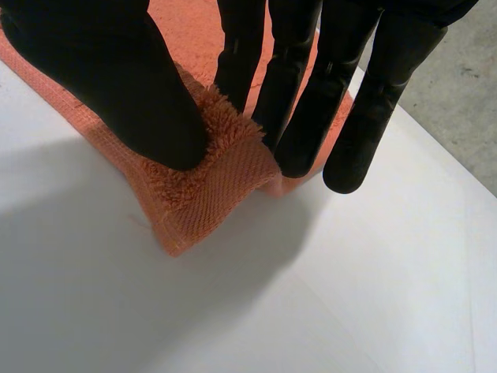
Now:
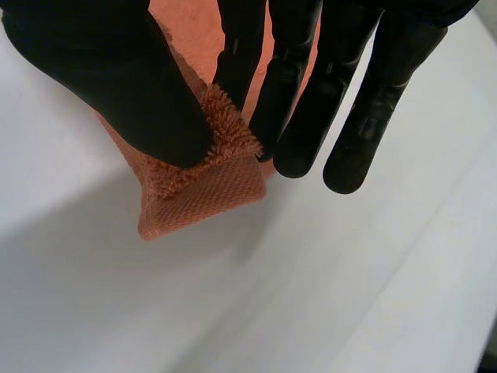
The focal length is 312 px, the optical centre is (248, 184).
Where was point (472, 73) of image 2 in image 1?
[415, 143]
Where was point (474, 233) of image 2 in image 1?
out of view
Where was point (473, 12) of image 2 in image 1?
hidden
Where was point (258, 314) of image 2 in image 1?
out of view
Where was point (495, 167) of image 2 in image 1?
[488, 245]
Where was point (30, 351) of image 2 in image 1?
out of view
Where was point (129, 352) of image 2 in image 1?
out of view
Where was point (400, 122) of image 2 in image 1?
[369, 187]
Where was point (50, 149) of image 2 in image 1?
out of view
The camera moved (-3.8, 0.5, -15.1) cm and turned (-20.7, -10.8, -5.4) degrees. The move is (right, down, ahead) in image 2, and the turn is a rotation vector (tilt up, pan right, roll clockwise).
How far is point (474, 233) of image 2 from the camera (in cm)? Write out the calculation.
In image 1: out of view, so can't triangulate
Depth ≈ 35.6 cm
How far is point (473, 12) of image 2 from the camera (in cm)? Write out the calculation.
In image 1: hidden, so can't triangulate
Depth ≈ 57.6 cm
